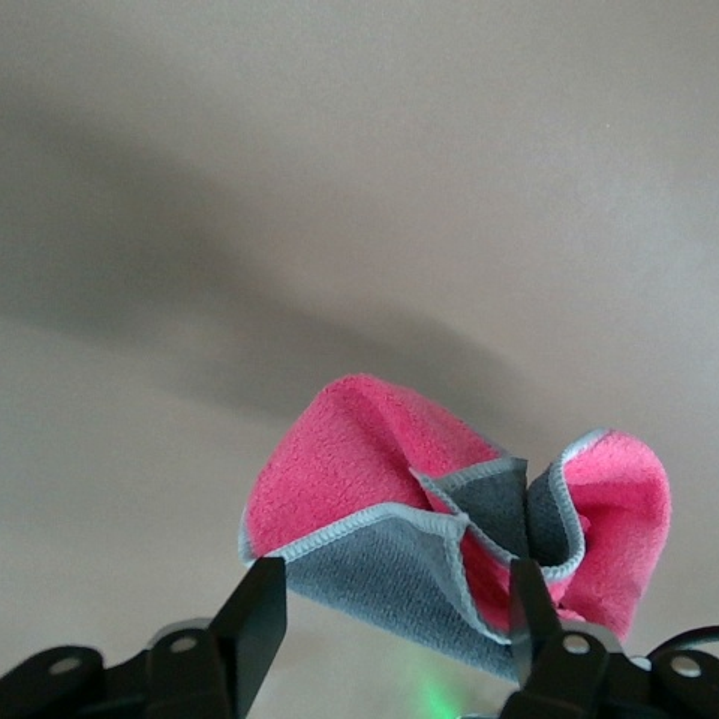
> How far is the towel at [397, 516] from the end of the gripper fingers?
2.0 cm
